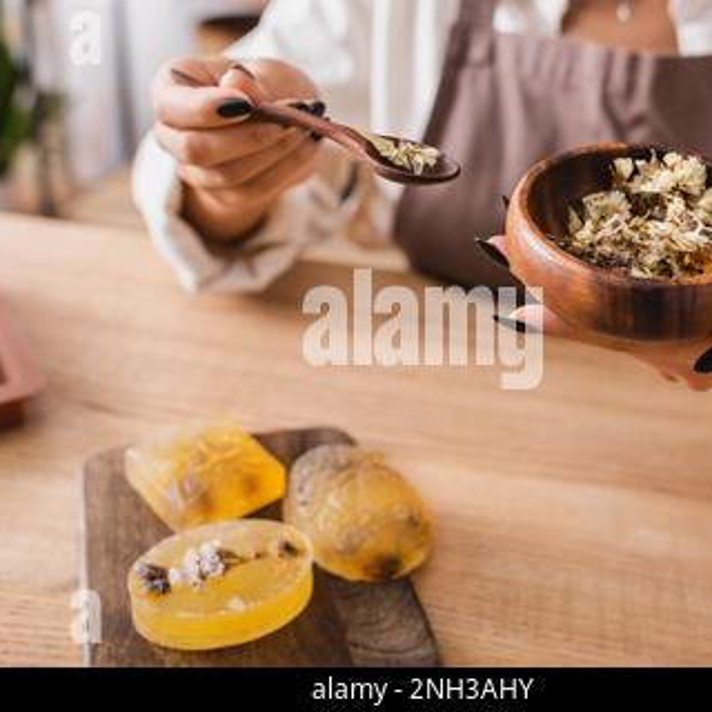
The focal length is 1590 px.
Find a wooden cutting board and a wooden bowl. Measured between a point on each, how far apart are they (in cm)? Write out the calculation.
Wooden cutting board: pixel (297, 644), depth ≈ 62.7 cm
Wooden bowl: pixel (624, 290), depth ≈ 57.5 cm
Difference across the image ≈ 18.4 cm
Depth difference = 62.7 − 57.5 = 5.2 cm
Straight-line distance = √(difference across the image² + depth difference²) = √(18.4² + 5.2²) = 19.1 cm
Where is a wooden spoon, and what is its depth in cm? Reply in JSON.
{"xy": [348, 139], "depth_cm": 65.7}
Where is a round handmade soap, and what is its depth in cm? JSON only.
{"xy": [221, 584], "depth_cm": 63.4}
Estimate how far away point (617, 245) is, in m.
0.617
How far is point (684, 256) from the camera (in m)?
0.611
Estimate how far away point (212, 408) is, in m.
0.762
